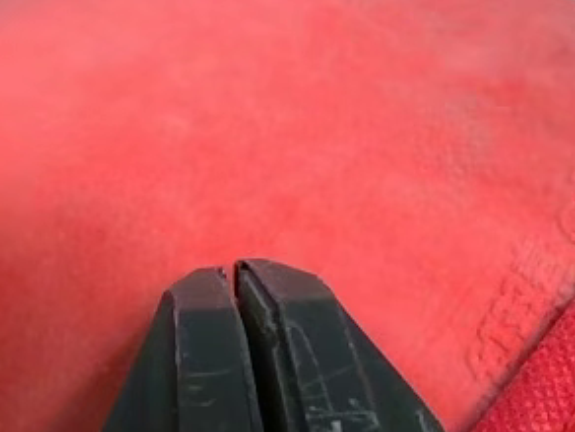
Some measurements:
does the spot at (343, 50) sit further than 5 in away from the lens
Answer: yep
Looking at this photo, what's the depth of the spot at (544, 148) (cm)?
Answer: The depth is 13.6 cm.
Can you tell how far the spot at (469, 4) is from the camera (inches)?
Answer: Depth: 6.4 in.
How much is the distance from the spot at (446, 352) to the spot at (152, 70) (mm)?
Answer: About 72 mm, straight-line.
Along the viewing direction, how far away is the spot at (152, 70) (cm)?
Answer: 14.1 cm from the camera.
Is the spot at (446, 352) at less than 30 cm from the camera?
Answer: yep
